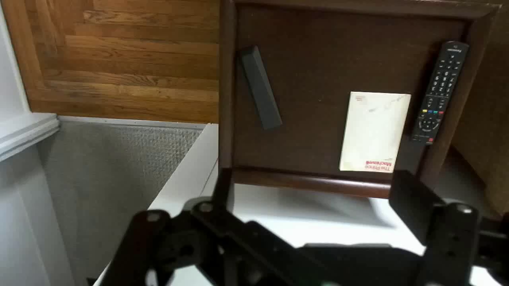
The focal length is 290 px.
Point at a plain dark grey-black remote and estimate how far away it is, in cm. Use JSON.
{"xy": [453, 52], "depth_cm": 54.7}
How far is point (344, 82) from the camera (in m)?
0.616
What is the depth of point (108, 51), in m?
1.318
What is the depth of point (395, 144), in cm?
66.2
